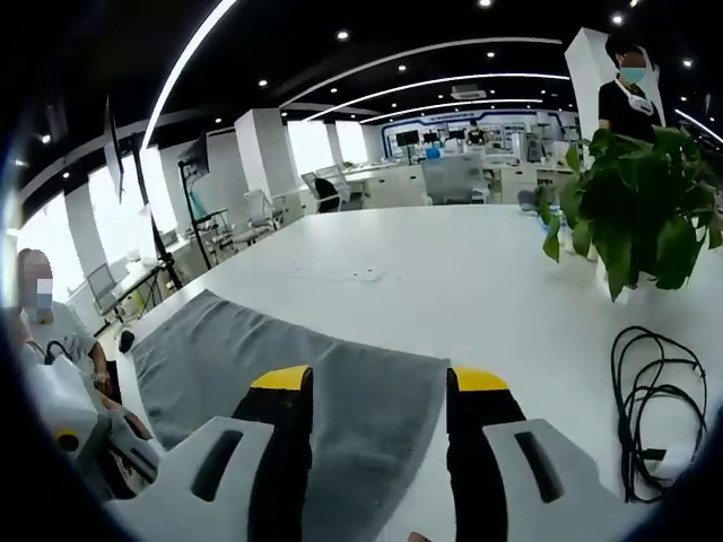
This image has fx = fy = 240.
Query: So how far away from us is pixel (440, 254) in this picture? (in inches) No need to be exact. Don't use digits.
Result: Twenty-two inches.
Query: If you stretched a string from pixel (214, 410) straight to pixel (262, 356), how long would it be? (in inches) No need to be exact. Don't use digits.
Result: Five inches.
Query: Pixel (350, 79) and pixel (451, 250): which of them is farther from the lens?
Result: Pixel (350, 79).
